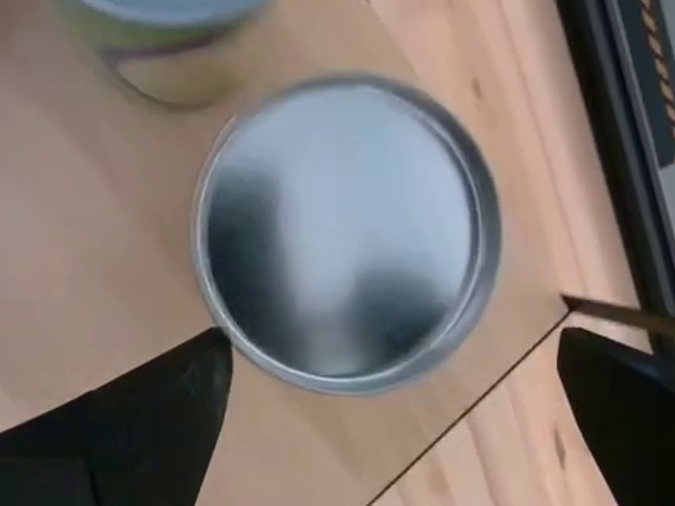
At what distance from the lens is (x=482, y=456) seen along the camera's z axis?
283mm

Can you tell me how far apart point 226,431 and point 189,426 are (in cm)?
12.6

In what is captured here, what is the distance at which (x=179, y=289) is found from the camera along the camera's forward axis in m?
0.194

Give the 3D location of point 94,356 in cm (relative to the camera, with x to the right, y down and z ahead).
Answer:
(-9.0, 3.8, 18.7)

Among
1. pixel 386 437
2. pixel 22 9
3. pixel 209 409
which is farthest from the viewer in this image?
pixel 386 437

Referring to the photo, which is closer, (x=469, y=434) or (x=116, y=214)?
(x=116, y=214)

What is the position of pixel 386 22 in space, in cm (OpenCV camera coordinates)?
(2.6, -12.0, 25.8)

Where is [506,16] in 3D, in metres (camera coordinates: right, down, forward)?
(0.095, -0.133, 0.277)

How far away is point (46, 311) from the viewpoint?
18.2 centimetres

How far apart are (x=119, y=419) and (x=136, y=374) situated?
16 millimetres

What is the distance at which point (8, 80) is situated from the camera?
0.579ft

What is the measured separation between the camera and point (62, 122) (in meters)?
0.181

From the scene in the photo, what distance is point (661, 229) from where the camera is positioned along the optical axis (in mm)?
291

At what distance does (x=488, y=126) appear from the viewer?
0.275 metres

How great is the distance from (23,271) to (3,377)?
0.127 feet

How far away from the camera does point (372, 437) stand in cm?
22.0

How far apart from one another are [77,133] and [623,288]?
30.6cm

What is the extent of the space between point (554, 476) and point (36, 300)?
0.964 feet

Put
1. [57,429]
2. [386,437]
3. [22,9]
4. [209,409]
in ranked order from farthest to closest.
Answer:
[386,437] → [22,9] → [209,409] → [57,429]

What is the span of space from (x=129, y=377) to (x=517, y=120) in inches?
10.21

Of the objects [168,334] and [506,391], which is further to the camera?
[506,391]

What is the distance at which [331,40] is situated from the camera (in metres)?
0.215

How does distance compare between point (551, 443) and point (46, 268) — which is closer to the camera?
point (46, 268)
